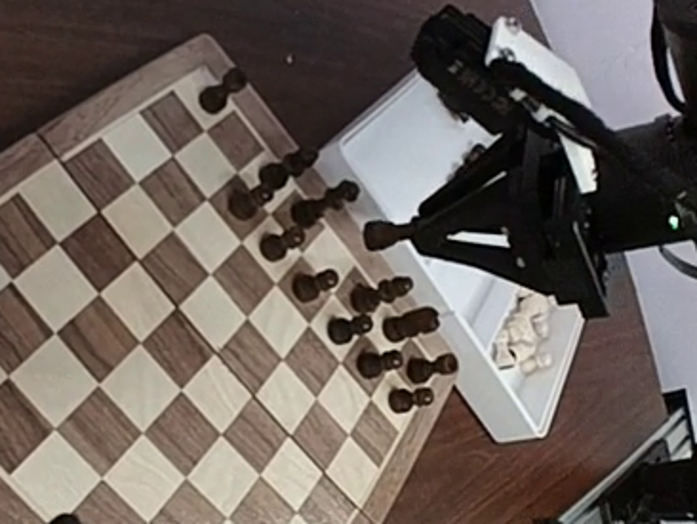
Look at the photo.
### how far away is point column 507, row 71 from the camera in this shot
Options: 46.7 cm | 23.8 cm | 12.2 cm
23.8 cm

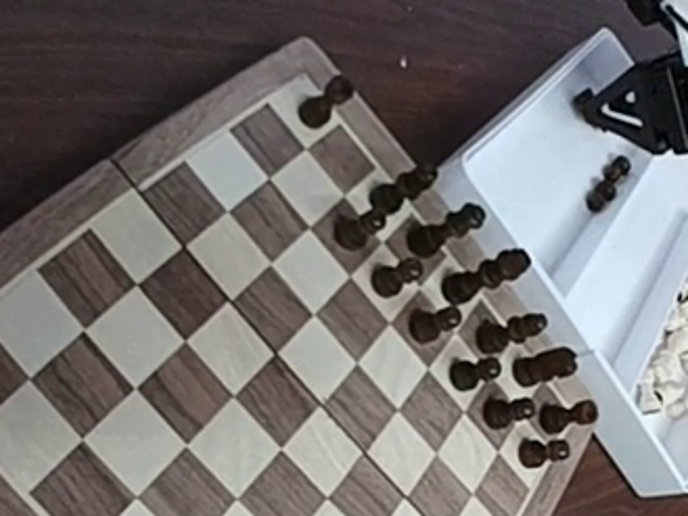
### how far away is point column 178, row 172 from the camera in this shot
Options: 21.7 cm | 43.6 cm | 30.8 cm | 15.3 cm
30.8 cm

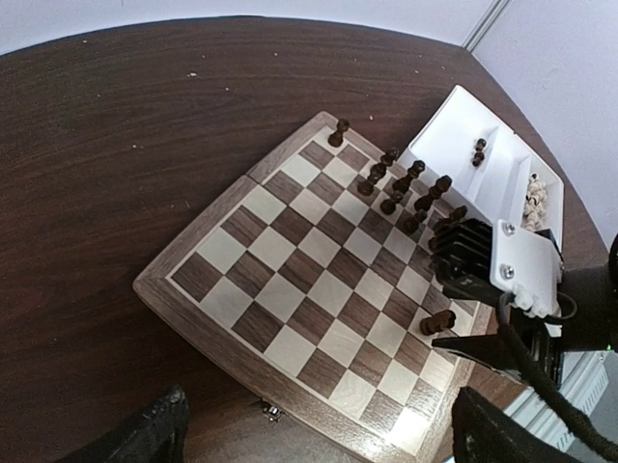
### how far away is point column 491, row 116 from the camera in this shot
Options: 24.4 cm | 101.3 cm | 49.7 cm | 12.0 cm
49.7 cm

